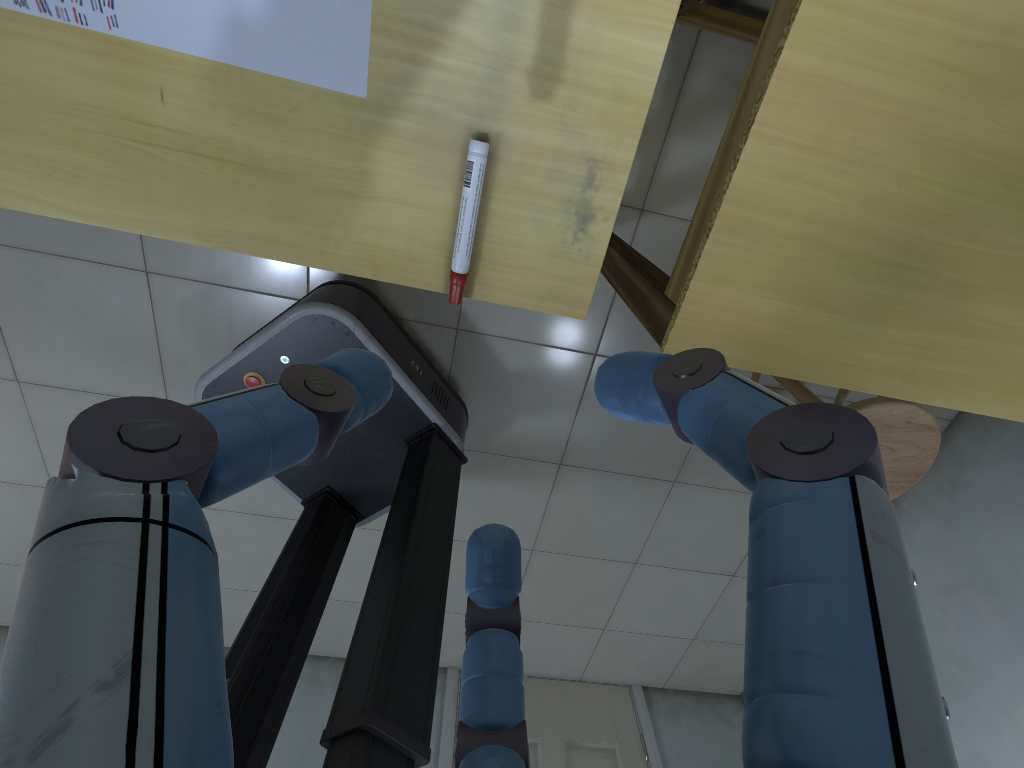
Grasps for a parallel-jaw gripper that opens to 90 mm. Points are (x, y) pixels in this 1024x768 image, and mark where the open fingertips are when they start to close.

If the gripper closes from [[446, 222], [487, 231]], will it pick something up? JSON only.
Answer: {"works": true}

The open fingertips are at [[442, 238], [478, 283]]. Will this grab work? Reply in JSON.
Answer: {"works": true}

